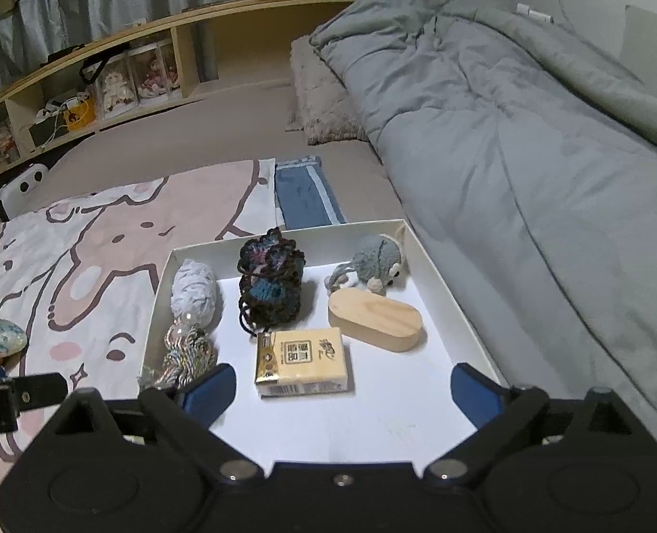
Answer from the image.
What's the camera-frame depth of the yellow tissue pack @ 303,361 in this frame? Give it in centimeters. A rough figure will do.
Around 28 cm
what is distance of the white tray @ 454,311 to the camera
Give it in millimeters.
Around 298 mm
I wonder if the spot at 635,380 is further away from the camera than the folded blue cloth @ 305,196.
No
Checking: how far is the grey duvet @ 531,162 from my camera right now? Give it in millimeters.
Around 339 mm
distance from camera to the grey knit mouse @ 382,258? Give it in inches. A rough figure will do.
Around 14 in
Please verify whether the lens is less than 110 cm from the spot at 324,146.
Yes
